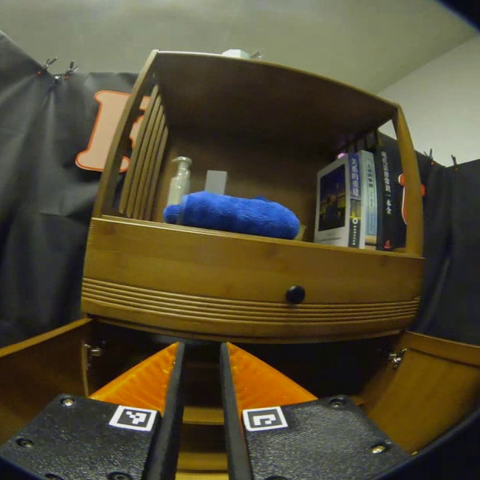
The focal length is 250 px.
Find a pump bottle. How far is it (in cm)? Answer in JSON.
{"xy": [178, 180], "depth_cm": 52.3}
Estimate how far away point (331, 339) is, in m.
0.278
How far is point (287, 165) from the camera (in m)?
0.668
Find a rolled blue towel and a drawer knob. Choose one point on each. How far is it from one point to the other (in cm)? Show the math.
Rolled blue towel: pixel (234, 215), depth ≈ 31.6 cm
Drawer knob: pixel (295, 294), depth ≈ 27.0 cm
Offset in the image plane ≈ 12.9 cm
Depth offset = 31.6 - 27.0 = 4.6 cm
Straight-line distance = √(offset in the image plane² + depth offset²) = √(12.9² + 4.6²) = 13.7 cm
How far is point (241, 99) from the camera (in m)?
0.508
